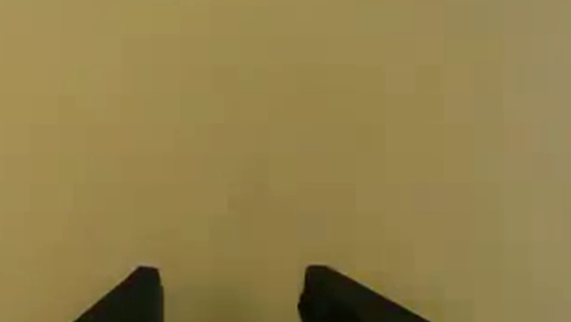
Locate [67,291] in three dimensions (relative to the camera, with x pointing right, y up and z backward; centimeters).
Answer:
(-4.5, -2.7, -11.6)

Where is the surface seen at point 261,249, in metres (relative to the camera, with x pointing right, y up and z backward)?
(-0.005, -0.019, -0.126)

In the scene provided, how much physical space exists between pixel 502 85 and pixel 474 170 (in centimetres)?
2.2

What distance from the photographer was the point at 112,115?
12.8 centimetres

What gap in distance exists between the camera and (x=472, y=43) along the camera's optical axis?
149 millimetres

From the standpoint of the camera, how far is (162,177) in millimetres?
126

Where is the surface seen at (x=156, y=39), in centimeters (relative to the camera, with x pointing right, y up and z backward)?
(-3.0, 2.8, -13.5)

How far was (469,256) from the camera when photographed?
0.134m

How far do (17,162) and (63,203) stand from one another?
14mm

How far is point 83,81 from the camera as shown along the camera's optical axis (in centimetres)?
12.9

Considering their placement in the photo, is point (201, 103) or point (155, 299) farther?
point (201, 103)

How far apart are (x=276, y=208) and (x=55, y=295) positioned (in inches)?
1.96

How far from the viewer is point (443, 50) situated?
14.7 centimetres

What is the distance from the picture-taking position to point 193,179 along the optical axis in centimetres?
12.7

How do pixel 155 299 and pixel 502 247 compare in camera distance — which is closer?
pixel 155 299

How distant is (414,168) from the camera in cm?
13.7

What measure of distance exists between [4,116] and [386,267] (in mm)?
89

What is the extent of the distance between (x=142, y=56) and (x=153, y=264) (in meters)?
0.047

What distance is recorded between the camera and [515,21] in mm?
152

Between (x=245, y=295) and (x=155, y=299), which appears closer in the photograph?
(x=155, y=299)

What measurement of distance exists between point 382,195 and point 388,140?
0.042ft
